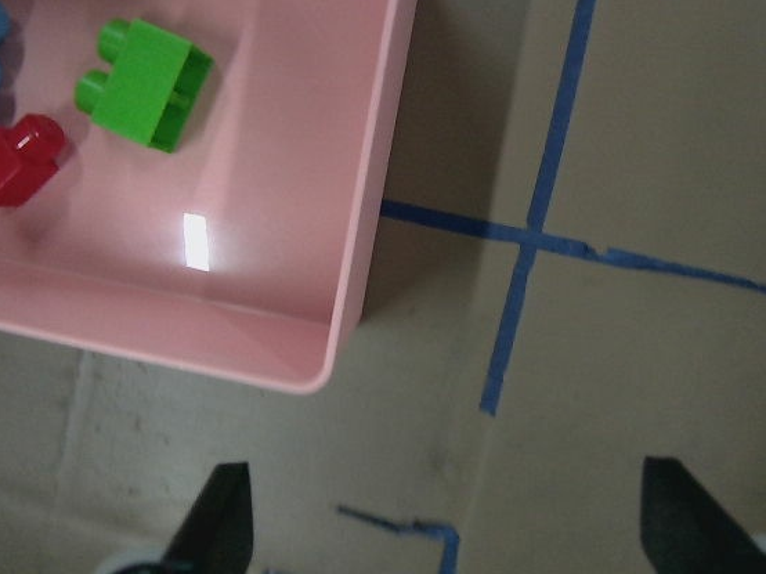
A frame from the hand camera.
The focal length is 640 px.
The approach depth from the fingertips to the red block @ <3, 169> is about 22 cm.
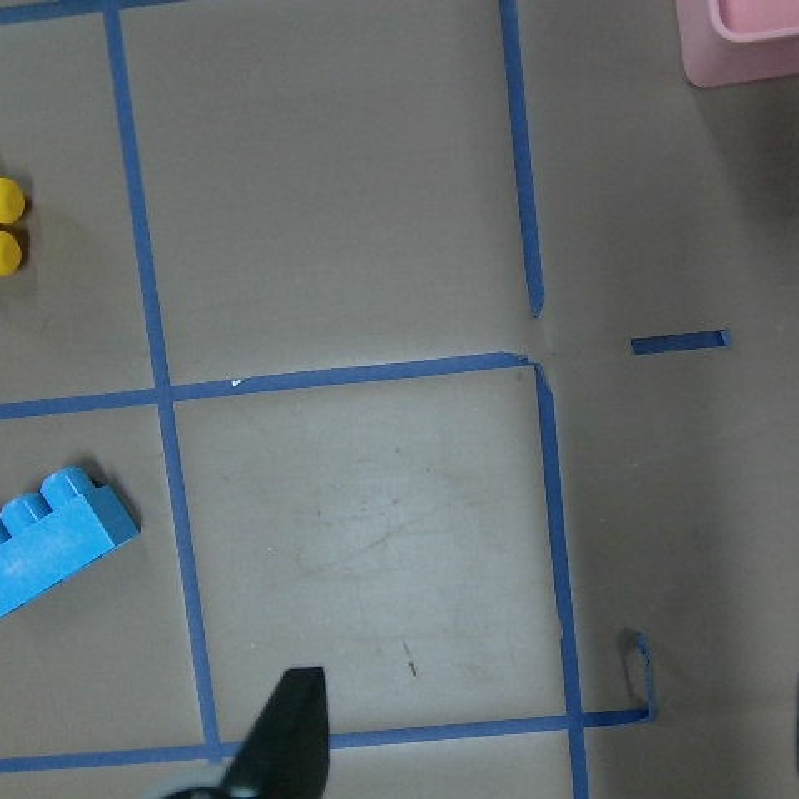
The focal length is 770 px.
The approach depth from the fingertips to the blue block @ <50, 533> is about 30 cm.
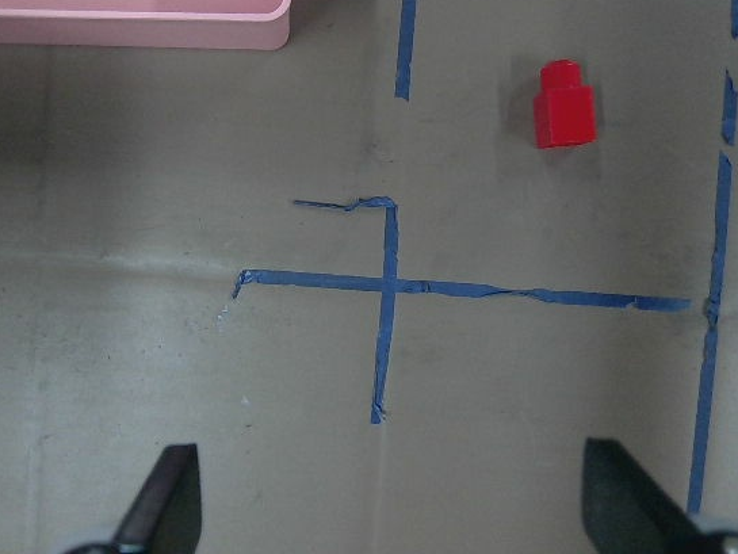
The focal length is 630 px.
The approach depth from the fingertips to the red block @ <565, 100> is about 28 cm.
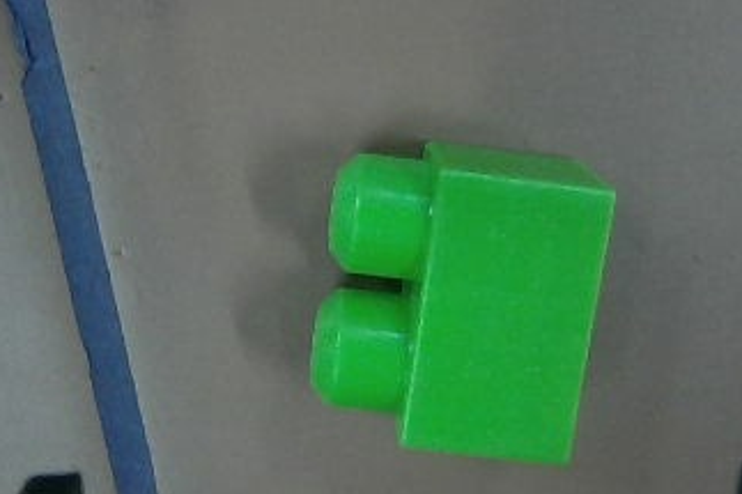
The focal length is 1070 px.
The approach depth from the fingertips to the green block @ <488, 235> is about 7 cm.
